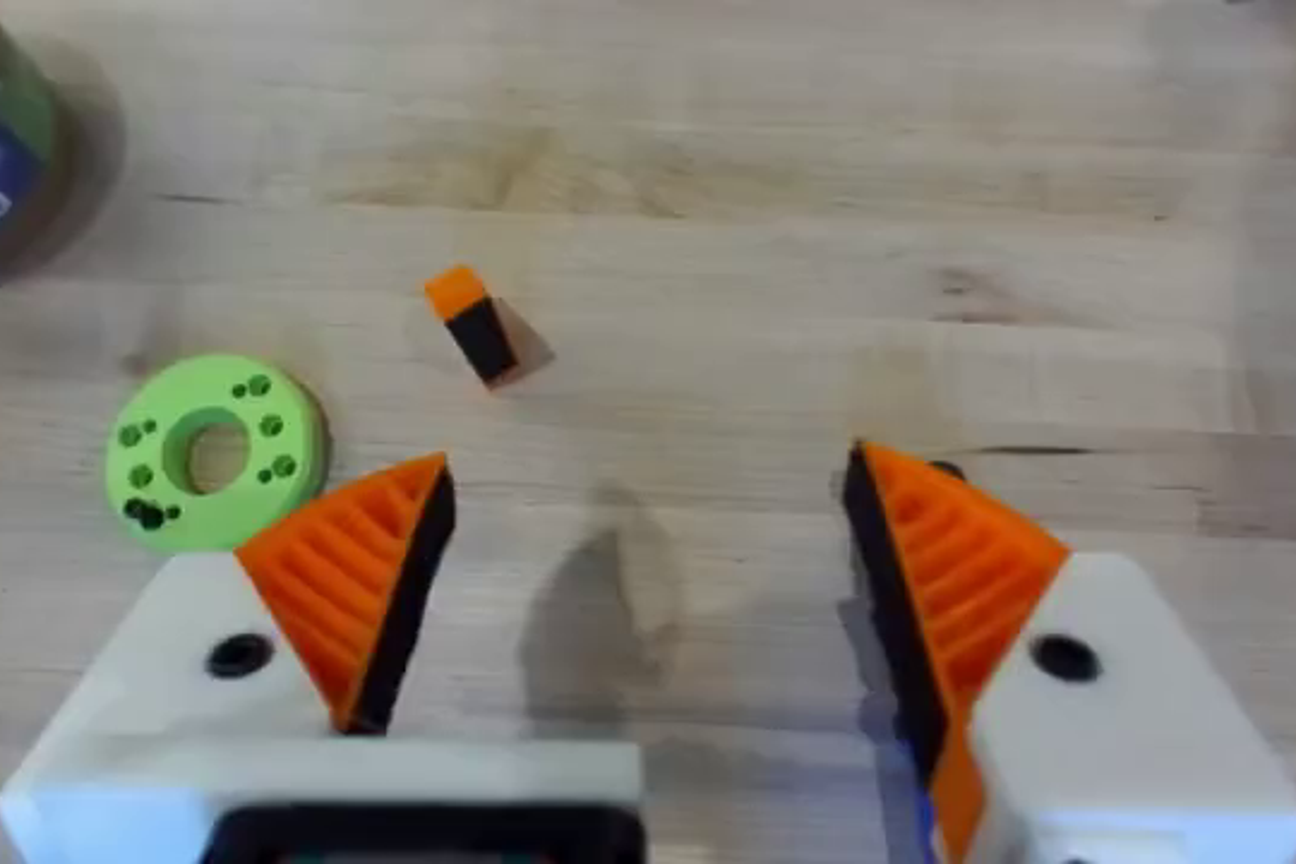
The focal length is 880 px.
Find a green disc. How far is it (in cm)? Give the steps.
Pixel: (219, 387)
Edges: (118, 513), (304, 389)
Size in the image = sqrt((304 - 118)^2 + (513 - 389)^2) = 224 px
Real size: about 8.9 cm
Distance from the camera = focal length * real size / size in the image = 880 * 8.9 / 224 = 35.0 cm
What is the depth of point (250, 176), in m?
0.424
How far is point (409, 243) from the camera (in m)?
0.414
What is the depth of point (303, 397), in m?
0.380
